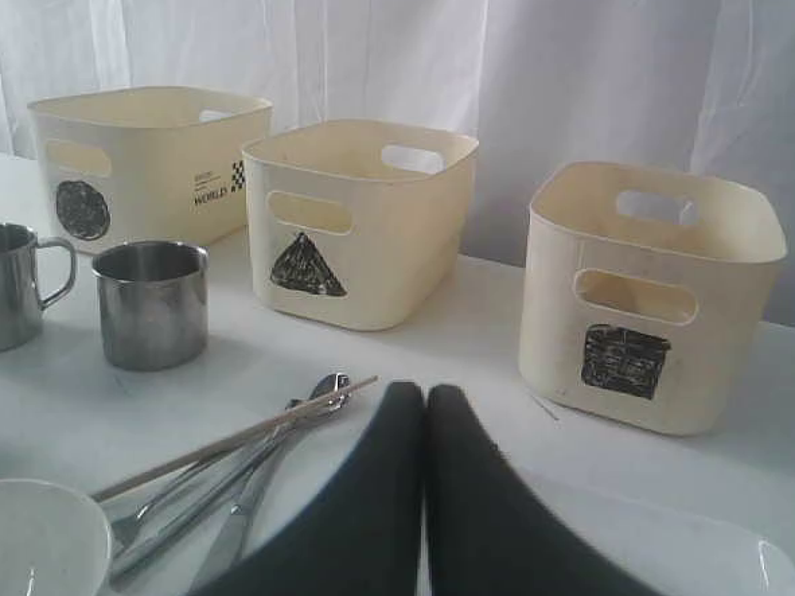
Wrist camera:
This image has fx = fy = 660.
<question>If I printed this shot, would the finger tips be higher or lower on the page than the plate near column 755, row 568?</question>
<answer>The finger tips are higher in the shot.</answer>
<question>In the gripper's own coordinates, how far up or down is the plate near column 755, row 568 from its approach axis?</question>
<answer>The up/down move of the end effector in its own frame that lines it up with the plate near column 755, row 568 is 223 millimeters down.</answer>
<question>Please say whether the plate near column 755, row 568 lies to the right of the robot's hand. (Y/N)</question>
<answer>Y.</answer>
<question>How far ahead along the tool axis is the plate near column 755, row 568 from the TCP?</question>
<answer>In the pointing direction, the distance still to close between the jaws and the plate near column 755, row 568 is 184 millimeters.</answer>
